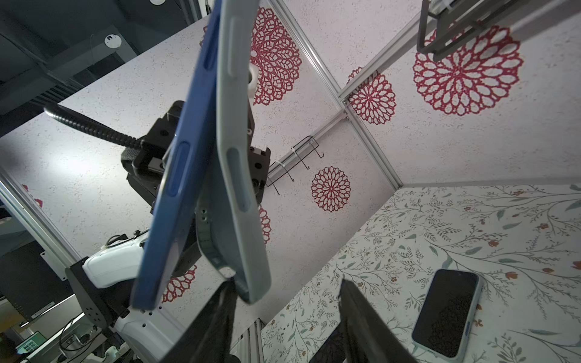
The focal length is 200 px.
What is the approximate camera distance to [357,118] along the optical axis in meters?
0.832

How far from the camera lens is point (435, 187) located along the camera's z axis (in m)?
0.660

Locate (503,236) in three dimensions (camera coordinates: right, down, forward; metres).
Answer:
(0.414, 0.109, 0.390)

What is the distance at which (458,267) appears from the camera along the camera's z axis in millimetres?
400

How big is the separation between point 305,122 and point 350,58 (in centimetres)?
25.5

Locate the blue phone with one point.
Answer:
[176,188]

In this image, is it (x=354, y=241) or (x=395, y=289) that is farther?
(x=354, y=241)

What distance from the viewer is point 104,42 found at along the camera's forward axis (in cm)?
205.2

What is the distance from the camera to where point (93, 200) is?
2.091 ft

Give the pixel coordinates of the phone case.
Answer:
(239, 158)

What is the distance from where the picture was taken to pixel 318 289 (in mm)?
632

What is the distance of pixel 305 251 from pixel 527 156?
0.657m

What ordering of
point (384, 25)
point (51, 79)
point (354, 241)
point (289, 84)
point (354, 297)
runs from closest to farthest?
point (354, 297), point (384, 25), point (354, 241), point (289, 84), point (51, 79)

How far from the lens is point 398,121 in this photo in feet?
2.256

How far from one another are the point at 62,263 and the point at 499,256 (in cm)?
107.3

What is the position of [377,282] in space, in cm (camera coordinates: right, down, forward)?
(21.9, 24.7, 50.5)

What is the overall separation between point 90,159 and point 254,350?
0.751m

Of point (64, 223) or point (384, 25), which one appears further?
point (64, 223)

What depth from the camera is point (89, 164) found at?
2.104ft
